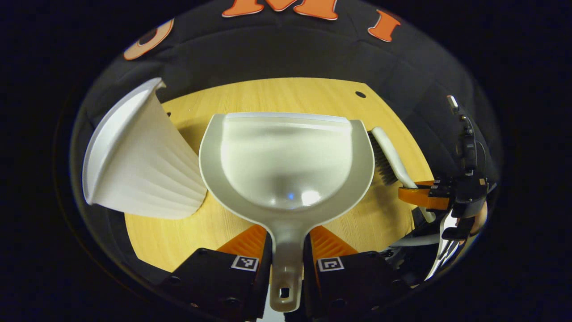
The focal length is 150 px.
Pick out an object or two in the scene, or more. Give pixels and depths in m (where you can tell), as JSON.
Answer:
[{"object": "white ribbed garbage bin", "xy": [143, 166]}, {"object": "dustpan", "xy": [286, 157], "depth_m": 0.168}]

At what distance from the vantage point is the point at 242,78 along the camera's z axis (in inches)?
14.69

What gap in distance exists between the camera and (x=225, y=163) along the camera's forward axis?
16.3 centimetres

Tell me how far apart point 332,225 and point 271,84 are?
44.7 cm

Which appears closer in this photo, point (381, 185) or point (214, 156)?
point (214, 156)

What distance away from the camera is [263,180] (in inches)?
6.31

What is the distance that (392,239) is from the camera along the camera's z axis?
197 mm

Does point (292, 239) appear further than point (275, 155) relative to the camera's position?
No

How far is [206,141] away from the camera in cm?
14.6

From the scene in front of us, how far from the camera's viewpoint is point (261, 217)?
5.02 inches

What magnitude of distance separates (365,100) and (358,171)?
1.307ft

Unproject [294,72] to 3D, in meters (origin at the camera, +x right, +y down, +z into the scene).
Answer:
(0.030, -0.335, 0.379)

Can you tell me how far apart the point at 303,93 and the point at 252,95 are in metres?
0.14

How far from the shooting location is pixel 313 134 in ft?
0.57

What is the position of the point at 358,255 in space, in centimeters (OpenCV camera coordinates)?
(4.6, 6.5, 6.2)

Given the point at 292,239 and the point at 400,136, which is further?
the point at 400,136

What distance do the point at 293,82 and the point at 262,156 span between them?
360 millimetres

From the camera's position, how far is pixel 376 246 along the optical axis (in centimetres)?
19.3
